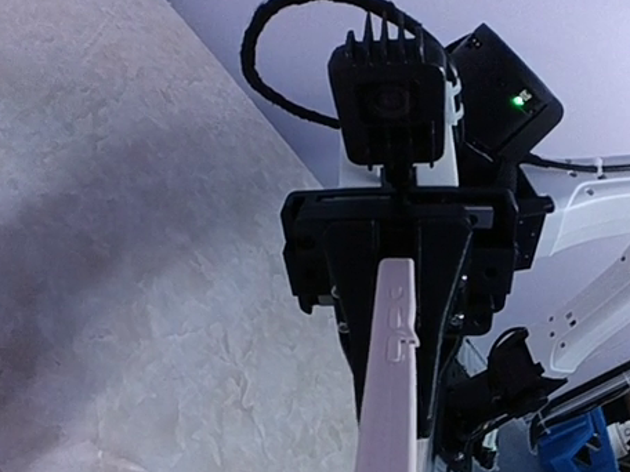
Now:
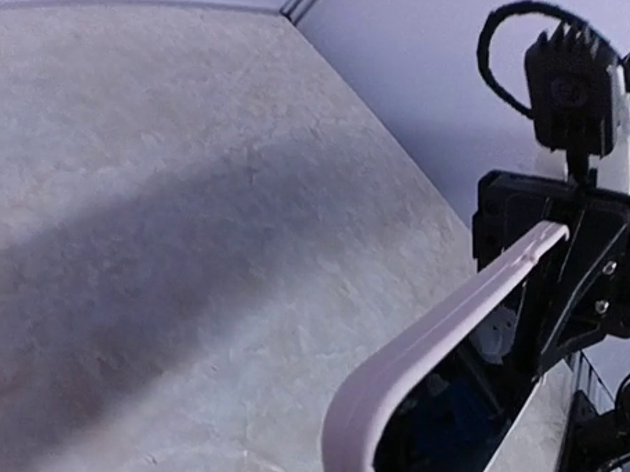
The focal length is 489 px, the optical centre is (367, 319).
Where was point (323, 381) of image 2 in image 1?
[178, 365]
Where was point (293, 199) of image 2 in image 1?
[140, 167]
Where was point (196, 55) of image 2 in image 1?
[44, 15]
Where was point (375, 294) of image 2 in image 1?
[229, 266]
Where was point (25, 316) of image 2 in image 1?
out of view
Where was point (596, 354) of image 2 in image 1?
hidden
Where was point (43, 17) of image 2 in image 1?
out of view
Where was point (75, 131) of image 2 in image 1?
out of view
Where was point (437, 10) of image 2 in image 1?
out of view
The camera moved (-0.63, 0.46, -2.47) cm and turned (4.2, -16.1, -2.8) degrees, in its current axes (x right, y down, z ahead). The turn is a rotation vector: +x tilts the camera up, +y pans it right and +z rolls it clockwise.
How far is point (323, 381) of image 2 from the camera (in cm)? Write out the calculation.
Match in image 1: (178, 365)
Lens distortion: too large to triangulate
Depth by eye ≈ 35.3 cm
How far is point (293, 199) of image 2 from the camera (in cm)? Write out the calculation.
Match in image 1: (140, 167)
Lens distortion: too large to triangulate
Depth by eye ≈ 43.5 cm
